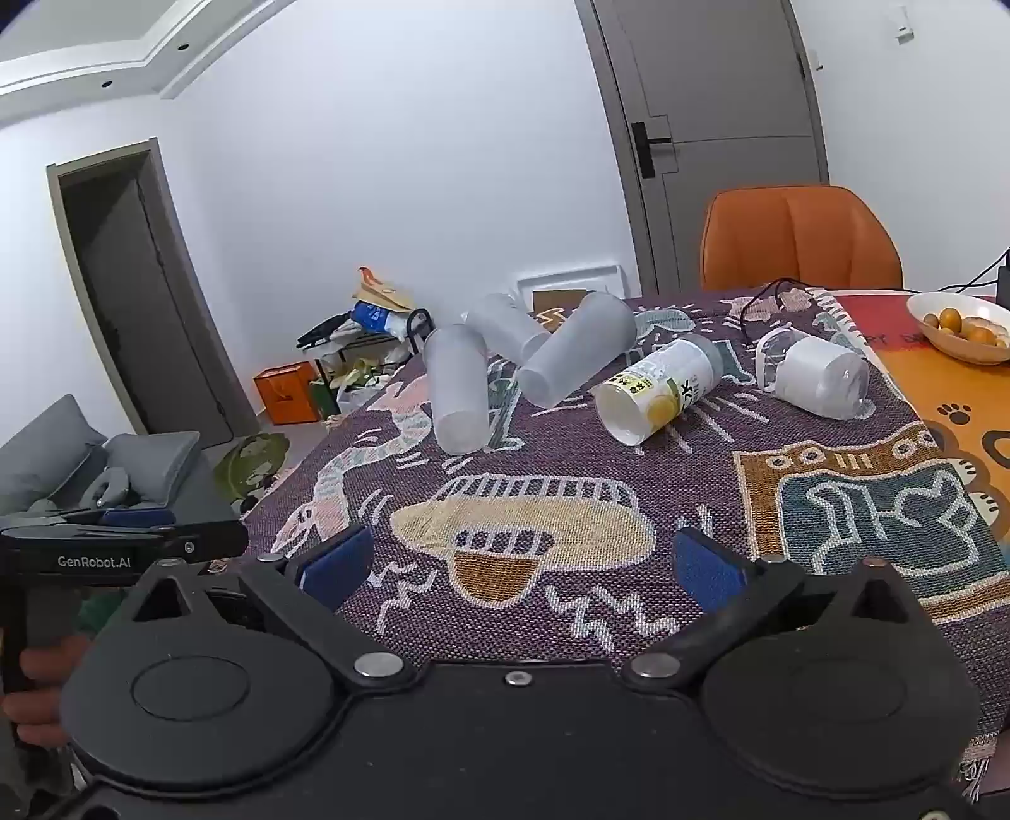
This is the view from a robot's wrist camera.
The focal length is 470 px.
[request] How much is the width of the bottle near (636, 402), in m?
[reply] 0.058 m or so.
[request] So how far away from us is the patterned cloth near (531, 545) in this picture, in m?
[reply] Close to 0.333 m.
